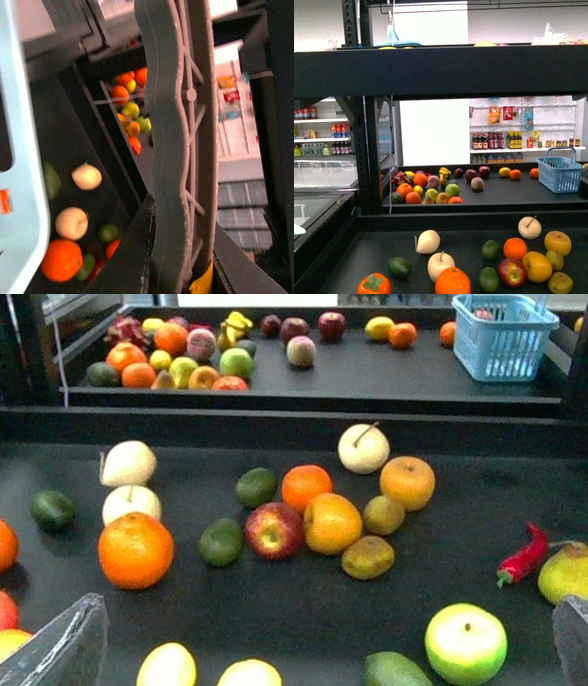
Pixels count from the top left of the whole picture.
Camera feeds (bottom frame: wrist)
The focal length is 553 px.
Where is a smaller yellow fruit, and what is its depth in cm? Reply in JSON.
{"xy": [166, 680], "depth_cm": 55.0}
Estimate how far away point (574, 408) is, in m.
1.006
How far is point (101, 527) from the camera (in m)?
0.835
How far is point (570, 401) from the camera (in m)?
1.003
